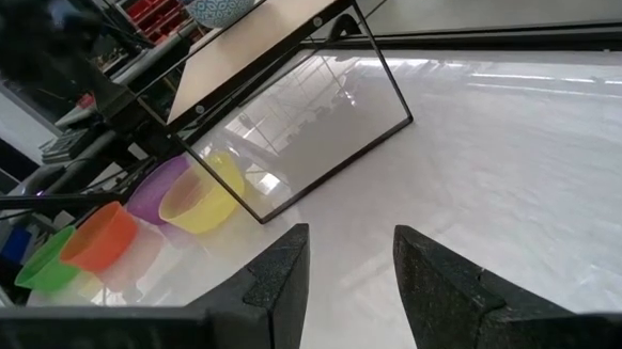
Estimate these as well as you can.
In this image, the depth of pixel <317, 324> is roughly 28.8 centimetres.
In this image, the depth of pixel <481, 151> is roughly 32.4 centimetres.
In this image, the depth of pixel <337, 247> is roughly 33.7 centimetres.
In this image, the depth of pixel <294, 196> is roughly 42.6 centimetres.
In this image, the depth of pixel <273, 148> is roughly 55.8 centimetres.
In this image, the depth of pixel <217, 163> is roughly 48.2 centimetres.
